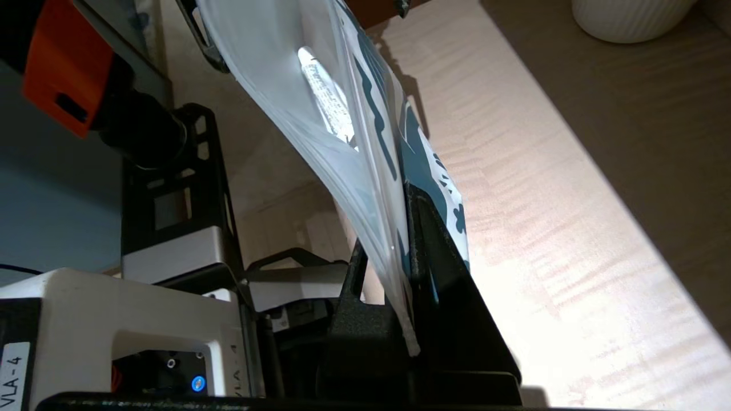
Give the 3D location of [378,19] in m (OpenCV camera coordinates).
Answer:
(0.012, -0.208, 0.409)

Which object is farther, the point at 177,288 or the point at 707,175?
the point at 177,288

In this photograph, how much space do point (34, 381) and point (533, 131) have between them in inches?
15.07

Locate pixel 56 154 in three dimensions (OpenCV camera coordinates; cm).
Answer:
(-77.5, -12.4, 89.9)

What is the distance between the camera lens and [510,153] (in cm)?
31.3

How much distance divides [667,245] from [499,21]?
0.256m

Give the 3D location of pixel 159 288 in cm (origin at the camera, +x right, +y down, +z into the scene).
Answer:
(-18.8, 7.5, 32.7)

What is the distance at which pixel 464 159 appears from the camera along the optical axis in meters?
0.321

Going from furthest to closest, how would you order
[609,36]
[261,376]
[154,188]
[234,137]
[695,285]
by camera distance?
[234,137]
[154,188]
[261,376]
[609,36]
[695,285]

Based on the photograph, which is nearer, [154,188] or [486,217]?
[486,217]

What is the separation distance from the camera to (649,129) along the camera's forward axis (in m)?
0.293

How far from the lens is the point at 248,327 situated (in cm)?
45.9

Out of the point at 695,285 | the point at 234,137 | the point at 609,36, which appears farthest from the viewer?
the point at 234,137

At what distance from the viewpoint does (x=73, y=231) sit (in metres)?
1.089

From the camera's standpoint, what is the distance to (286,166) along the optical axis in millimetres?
1393

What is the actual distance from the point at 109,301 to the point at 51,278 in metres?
0.046

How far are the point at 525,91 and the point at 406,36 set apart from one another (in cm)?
14.2

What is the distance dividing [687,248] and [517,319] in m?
0.128

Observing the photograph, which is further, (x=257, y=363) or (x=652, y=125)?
(x=257, y=363)

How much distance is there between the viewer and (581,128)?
307mm

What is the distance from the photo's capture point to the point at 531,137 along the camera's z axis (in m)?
0.314

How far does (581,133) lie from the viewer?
305 millimetres

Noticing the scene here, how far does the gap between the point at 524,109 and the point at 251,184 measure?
123.1 centimetres
